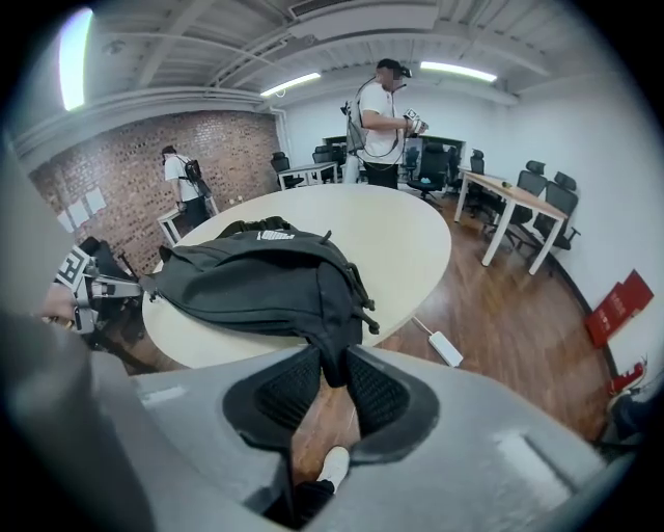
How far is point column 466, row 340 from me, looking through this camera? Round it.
0.8 m
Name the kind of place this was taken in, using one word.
Office
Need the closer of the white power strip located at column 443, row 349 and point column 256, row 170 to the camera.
the white power strip located at column 443, row 349
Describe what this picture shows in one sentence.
A gripper is at a black backpack lying on a round, pale table, with two people in white shirts standing farther back in a room with desks and office chairs.
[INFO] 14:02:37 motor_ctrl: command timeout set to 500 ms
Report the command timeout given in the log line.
The command timeout is 500 ms.
